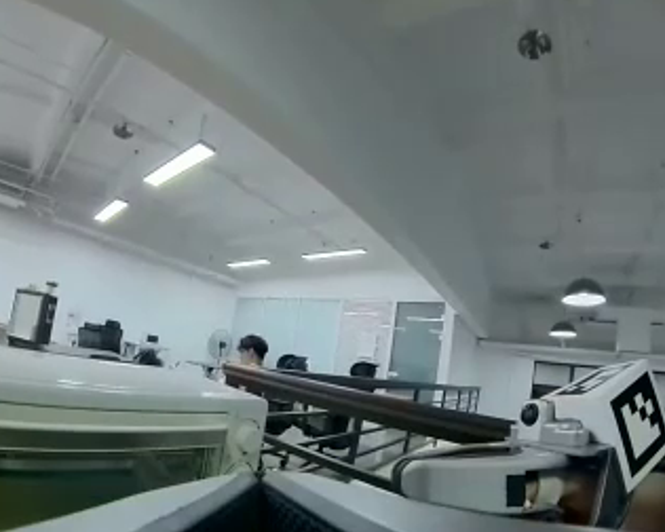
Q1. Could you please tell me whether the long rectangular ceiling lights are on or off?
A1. They are on.

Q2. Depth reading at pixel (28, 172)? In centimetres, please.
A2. Around 376 centimetres

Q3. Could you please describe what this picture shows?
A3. A tilted view of a white-walled office with ceiling lights, a dark railing and a person with dark hair in the background, with a pale boxy appliance and a black-and-white square marker in the foreground.

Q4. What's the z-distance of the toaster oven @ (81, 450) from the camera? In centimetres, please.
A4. Around 21 centimetres

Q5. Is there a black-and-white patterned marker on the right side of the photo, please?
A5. Yes, there is.

